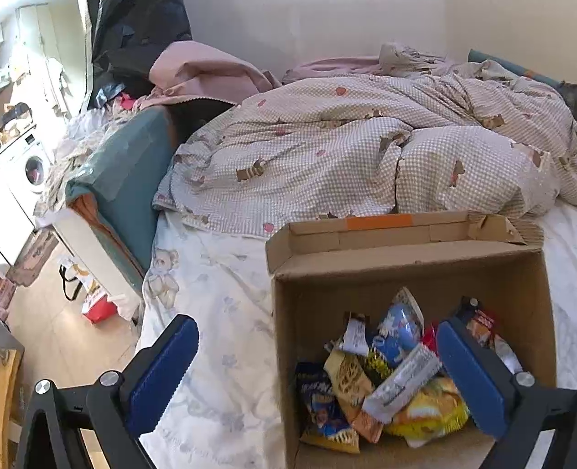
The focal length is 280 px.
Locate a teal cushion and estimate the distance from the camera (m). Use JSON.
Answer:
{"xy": [118, 173], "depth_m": 0.443}

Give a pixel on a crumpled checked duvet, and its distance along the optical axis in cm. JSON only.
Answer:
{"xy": [383, 146], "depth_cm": 50.1}

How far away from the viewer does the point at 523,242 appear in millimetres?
238

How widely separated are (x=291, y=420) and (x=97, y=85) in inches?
44.19

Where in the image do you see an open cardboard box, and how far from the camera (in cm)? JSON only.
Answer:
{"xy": [524, 291], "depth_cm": 23.3}

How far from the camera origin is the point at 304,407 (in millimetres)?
249

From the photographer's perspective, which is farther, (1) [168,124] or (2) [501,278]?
(1) [168,124]

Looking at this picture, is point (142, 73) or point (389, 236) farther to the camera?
point (142, 73)

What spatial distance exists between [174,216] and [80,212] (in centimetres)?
23.1

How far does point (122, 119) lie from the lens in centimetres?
68.9

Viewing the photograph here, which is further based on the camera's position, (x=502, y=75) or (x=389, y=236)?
(x=502, y=75)

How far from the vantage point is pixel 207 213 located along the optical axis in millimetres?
574

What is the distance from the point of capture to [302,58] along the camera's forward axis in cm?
133.2

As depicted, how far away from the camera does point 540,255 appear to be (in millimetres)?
205

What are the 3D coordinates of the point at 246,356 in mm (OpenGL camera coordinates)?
(-59, -165, -353)

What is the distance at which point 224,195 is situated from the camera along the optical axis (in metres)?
0.62

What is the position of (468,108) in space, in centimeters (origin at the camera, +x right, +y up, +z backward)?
(41.2, 30.0, -51.0)

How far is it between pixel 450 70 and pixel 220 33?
3.785ft

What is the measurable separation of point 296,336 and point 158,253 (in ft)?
1.16

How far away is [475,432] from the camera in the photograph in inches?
7.10
